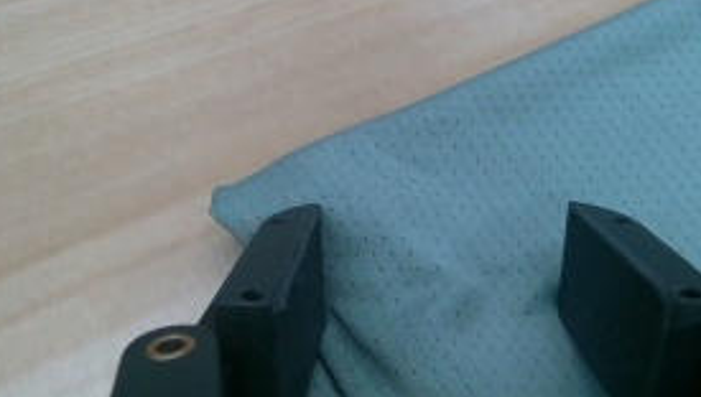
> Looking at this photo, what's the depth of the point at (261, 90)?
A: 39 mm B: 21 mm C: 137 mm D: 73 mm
C
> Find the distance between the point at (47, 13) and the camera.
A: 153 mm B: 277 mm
A
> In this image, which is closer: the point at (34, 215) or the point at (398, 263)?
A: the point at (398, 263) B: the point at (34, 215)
A
